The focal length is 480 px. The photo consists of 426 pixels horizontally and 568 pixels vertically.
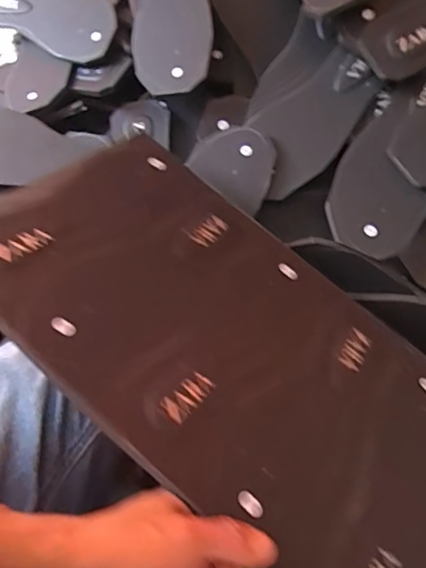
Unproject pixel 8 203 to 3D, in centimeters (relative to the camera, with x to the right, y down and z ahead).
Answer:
(-17.4, -6.8, 39.4)

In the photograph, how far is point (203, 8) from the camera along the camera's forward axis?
55.3cm

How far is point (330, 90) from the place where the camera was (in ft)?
1.793

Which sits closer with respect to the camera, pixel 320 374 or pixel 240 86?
pixel 320 374

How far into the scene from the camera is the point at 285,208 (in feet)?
1.805

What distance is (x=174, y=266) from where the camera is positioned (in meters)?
0.415

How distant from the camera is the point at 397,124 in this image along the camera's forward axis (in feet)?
1.736

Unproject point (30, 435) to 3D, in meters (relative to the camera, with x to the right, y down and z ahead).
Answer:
(-0.143, 0.119, 0.374)

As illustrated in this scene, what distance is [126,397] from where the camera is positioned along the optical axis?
1.081ft

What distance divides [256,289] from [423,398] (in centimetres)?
17.6

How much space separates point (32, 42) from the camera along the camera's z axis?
2.220ft

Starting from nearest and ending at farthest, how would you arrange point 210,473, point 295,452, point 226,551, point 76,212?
point 226,551
point 210,473
point 295,452
point 76,212

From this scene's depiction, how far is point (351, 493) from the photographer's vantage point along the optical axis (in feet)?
1.207

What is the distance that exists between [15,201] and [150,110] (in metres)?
0.292

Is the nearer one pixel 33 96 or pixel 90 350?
pixel 90 350

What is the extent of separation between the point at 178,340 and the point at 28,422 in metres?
0.135

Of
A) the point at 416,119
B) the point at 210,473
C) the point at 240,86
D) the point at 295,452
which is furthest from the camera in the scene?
the point at 240,86

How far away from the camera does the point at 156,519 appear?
0.960ft

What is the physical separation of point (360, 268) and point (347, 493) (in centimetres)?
29.7

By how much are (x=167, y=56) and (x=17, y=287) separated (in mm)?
360

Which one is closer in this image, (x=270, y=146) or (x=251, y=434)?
(x=251, y=434)

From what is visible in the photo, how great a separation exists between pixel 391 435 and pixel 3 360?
0.326 meters

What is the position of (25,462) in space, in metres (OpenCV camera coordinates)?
(-0.146, 0.139, 0.373)
